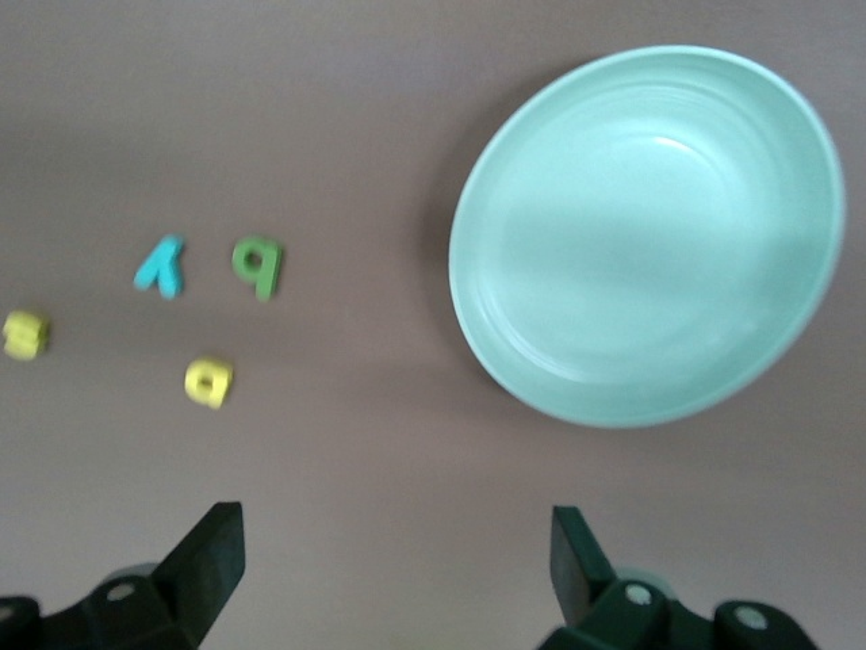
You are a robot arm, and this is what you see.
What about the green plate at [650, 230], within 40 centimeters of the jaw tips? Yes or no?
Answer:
Yes
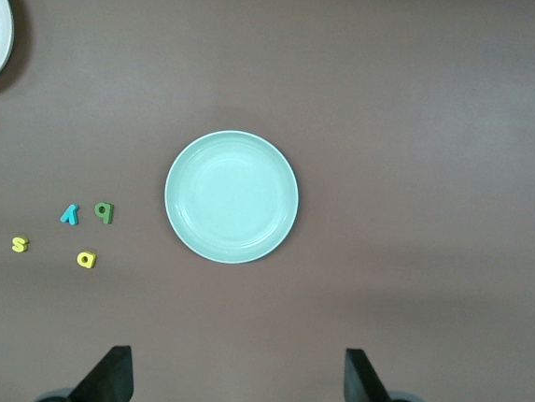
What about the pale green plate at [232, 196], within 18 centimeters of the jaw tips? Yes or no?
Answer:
No
